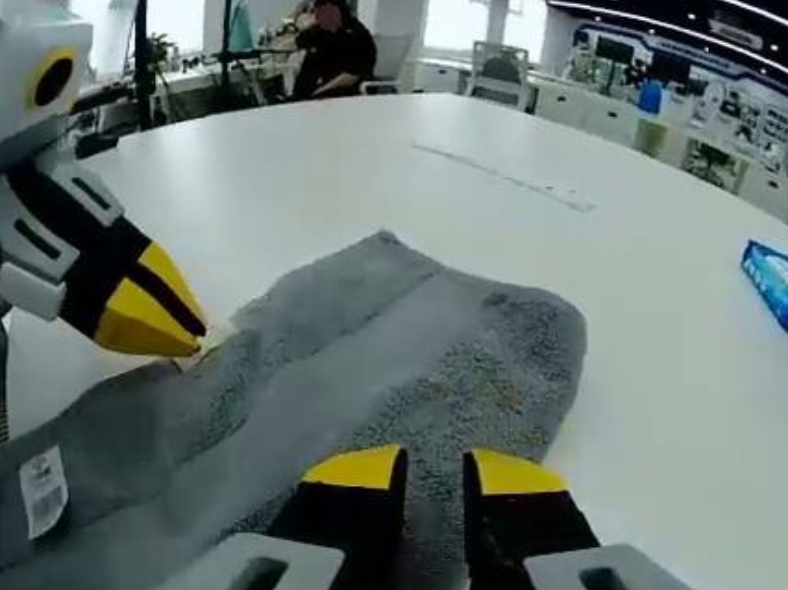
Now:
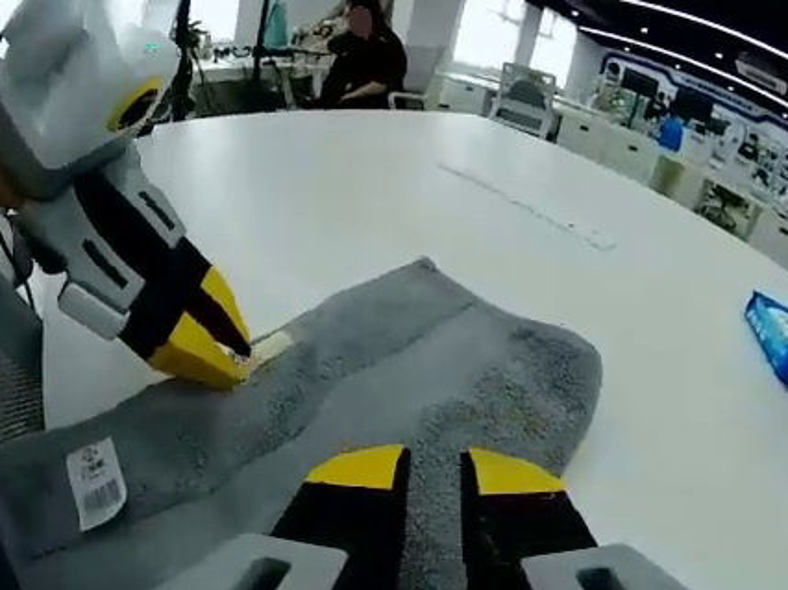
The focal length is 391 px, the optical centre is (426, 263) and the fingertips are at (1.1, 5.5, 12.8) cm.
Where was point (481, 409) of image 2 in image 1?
[449, 386]
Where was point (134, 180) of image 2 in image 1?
[65, 167]
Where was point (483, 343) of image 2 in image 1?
[449, 313]
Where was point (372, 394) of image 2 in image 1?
[324, 379]
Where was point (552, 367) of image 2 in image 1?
[529, 331]
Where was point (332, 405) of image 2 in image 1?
[274, 394]
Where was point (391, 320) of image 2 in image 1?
[346, 299]
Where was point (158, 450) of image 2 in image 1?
[101, 452]
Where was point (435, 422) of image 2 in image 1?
[390, 404]
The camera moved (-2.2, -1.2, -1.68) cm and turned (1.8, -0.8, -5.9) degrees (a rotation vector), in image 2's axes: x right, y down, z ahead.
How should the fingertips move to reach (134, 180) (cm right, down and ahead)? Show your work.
In image 1: (65, 167)
Lens distortion: too large to triangulate
Estimated depth ≈ 15.1 cm
Right of the camera ≈ -14.5 cm
Down from the camera ≈ -4.1 cm
Offset = (right, down, depth) - fingertips = (-14.5, -4.1, 15.1) - (1.1, 5.5, 12.8) = (-15.6, -9.6, 2.3) cm
Between the fingers? no
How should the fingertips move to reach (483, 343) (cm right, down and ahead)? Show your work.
In image 1: (449, 313)
Lens distortion: small
With the camera's turn undone = (449, 313) rotated by (-1.8, 0.8, 5.9) degrees = (449, 328)
Shift in x = 449 - 483 = -34 px
Pixels from centre = 449 - 426 = 23 px
Depth = (focal length × move right - pixels from centre × move ahead) / shift = (391 × (-2.2) - 23 × (-1.68)) / (-34) = (-860.2 - (-38.64)) / (-34) = -821.56 / (-34) = 24.2 cm
Right of the camera = (x - centre x) × depth / focal length = (483 - 426) × 24.2 / 391 = 3.5 cm
Down from the camera = (y - centre y) × depth / focal length = (343 - 263) × 24.2 / 391 = 5.0 cm
Offset = (right, down, depth) - fingertips = (3.5, 5.0, 24.2) - (1.1, 5.5, 12.8) = (2.4, -0.5, 11.4) cm
Between the fingers? no
